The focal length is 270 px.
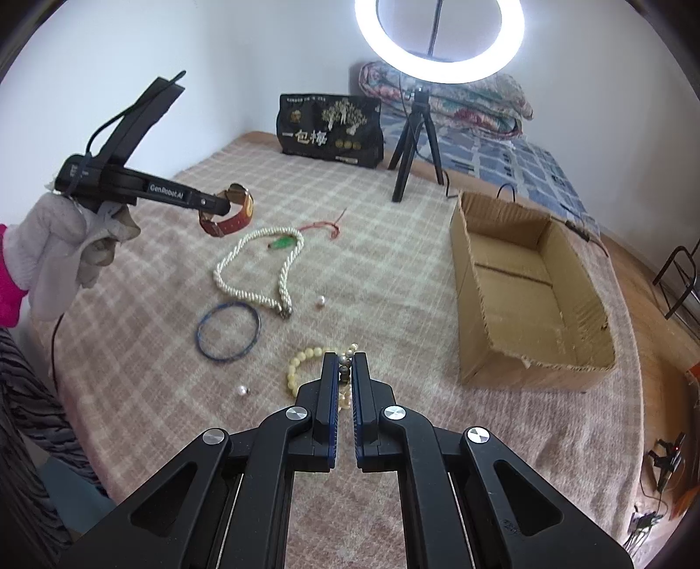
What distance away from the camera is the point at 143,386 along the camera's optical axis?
0.653 feet

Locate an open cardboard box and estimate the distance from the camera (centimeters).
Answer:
[530, 298], 27.9 centimeters

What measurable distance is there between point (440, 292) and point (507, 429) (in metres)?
0.162

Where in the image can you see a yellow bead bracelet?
[302, 363]

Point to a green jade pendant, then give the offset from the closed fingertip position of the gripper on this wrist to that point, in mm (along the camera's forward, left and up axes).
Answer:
(283, 242), offset (208, 79, 99)

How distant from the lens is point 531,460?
15.9 centimetres

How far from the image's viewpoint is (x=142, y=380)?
0.665 ft

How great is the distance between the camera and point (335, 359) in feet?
0.382

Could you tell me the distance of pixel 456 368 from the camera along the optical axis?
226 mm

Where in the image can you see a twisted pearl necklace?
(258, 272)

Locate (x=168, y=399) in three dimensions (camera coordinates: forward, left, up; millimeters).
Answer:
(194, 162, -100)

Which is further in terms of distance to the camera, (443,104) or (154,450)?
(443,104)

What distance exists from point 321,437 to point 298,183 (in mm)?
449

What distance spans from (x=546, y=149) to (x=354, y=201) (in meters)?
1.482

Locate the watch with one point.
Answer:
(234,215)

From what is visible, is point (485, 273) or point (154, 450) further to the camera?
point (485, 273)

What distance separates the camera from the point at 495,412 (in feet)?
0.639

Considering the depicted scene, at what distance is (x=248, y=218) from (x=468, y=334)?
0.224m

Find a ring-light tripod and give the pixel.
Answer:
[414,149]

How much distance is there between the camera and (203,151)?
546 mm

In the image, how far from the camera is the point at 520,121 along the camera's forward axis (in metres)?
0.751

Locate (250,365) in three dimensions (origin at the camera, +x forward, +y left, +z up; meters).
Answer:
(0.225, 0.084, -0.067)

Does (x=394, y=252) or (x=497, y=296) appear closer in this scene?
(x=497, y=296)
